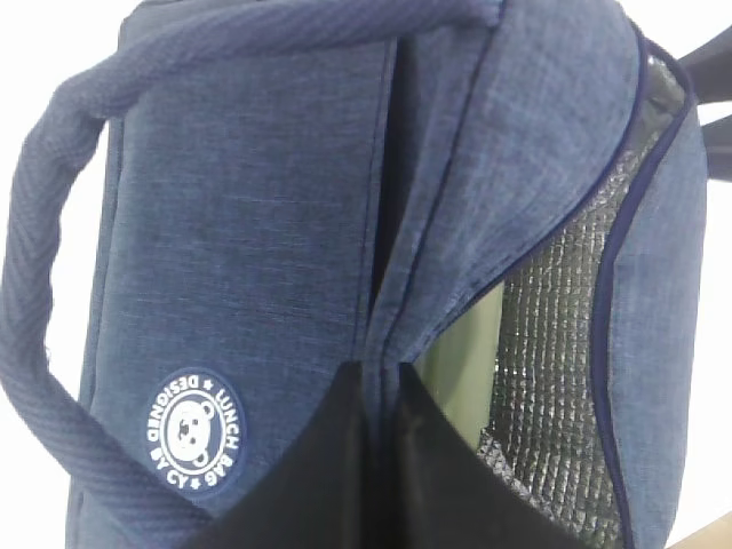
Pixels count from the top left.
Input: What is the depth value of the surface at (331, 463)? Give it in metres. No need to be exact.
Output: 0.08 metres from the camera.
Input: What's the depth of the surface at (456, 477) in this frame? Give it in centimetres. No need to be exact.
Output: 8 centimetres.
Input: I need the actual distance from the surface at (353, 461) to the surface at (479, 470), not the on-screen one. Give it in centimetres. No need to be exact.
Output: roughly 2 centimetres
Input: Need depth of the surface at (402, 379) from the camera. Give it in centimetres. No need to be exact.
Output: Somewhere near 11 centimetres.
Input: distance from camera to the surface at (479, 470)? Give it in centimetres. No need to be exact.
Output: 8 centimetres.
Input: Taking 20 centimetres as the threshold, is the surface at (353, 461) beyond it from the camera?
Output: no
